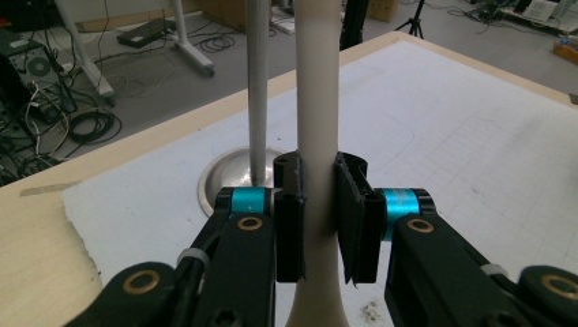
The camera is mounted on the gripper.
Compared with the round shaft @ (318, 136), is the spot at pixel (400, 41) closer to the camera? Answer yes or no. No
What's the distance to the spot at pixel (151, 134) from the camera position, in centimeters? The camera is 46.0 cm from the spot at pixel (151, 134).
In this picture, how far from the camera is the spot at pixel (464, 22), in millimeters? Somewhere near 2912 mm.
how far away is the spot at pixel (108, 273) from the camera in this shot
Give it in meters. That's 0.284 m.
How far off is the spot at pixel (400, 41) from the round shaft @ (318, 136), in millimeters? Roughly 835 mm.
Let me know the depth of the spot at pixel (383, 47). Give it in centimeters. Roughly 76.8 cm.
